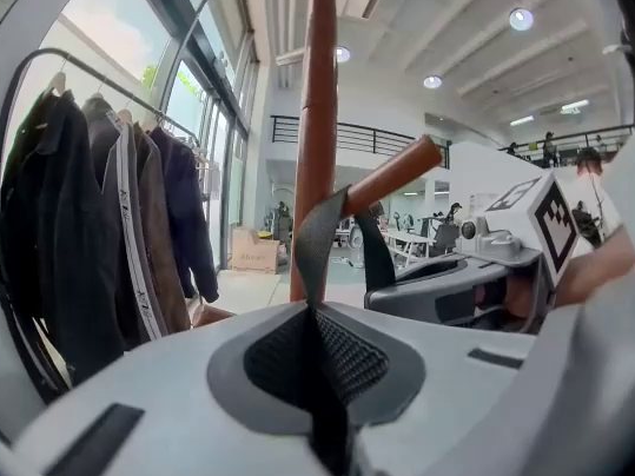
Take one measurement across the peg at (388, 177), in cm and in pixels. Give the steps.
True size ≈ 1.8 cm
Opposite edges: (380, 166), (398, 190)
Apparent size = sqrt((398 - 380)^2 + (190 - 166)^2) = 30 px
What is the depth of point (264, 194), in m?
4.284
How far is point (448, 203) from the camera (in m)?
5.285
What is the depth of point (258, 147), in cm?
352.3
